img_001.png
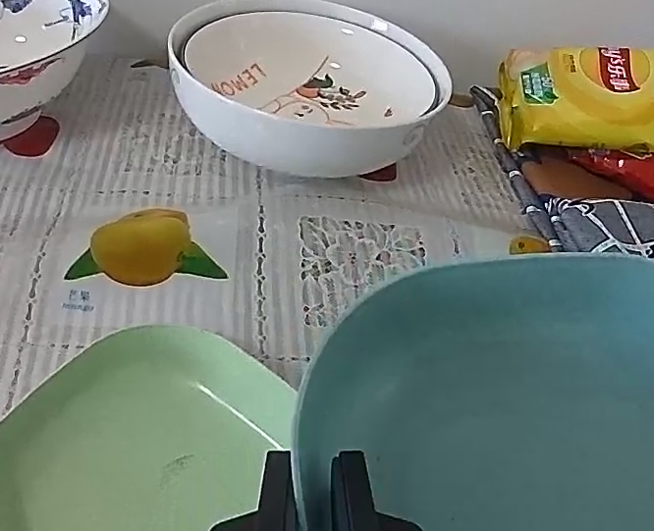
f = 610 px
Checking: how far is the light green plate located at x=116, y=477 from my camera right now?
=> The light green plate located at x=116, y=477 sits about 23.4 cm away.
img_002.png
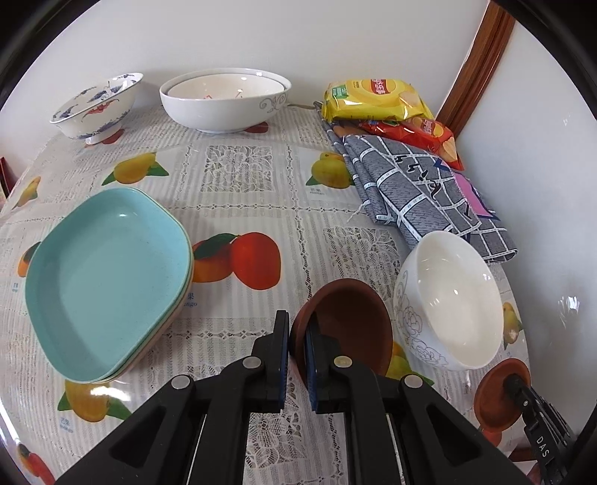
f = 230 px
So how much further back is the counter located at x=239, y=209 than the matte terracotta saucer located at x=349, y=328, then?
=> By about 8.5 cm.
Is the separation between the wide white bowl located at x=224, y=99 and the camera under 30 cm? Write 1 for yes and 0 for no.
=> 1
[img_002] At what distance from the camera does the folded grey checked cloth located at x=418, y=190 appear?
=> The camera is 20.0 cm from the folded grey checked cloth located at x=418, y=190.
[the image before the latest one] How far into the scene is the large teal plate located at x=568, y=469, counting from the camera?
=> 13.9 cm, roughly.
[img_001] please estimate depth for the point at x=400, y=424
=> Roughly 13.9 cm from the viewpoint.
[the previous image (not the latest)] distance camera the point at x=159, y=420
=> Maybe 25.3 cm.
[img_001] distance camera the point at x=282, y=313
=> 32.3 cm from the camera.
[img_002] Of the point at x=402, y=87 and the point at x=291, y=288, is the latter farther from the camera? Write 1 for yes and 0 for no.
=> 0
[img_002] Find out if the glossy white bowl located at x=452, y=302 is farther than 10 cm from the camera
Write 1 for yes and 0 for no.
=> 1
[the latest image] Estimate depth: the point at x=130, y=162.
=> Depth: 21.0 cm.
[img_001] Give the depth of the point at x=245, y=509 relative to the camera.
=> Close to 23.8 cm.
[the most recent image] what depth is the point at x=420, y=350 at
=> Maybe 13.8 cm.
